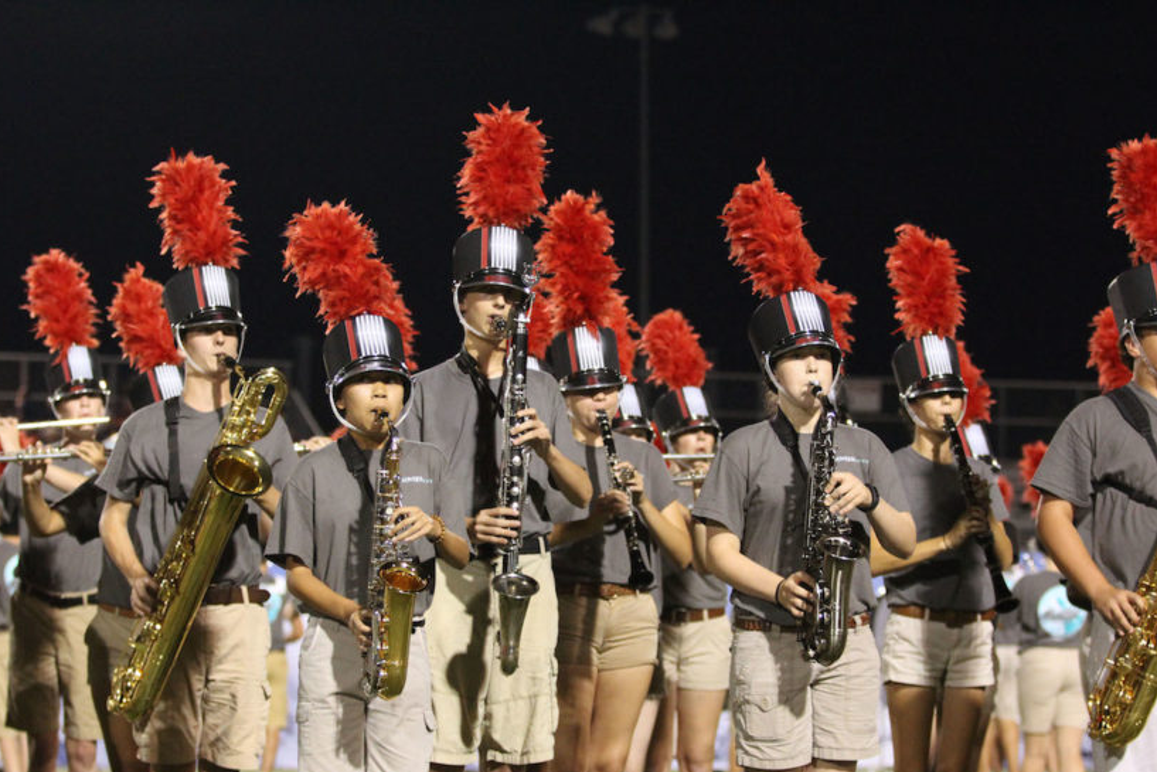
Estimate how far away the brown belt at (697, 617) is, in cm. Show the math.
Edge pixels: (661, 616), (725, 615)
Real span ≈ 36.6 cm
Apparent span = sqrt((725 - 661)^2 + (616 - 615)^2) = 64 px
Focal length ≈ 3030 px
Depth = focal length * real span / apparent span = 3030 * 36.6 / 64 = 1732.8 cm
